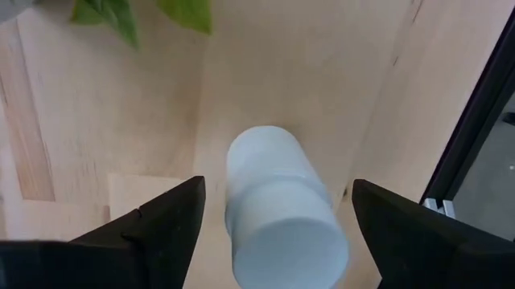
> Distance and direction, both horizontal and vertical, from the gripper's aim to the plant at (x=93, y=11)? Answer in inches.
Left by 3.1 inches / up by 2.8 inches.
> Does the TCP fall short of the plant at (x=93, y=11) after 0.4 inches along its heading? True or false?
True.
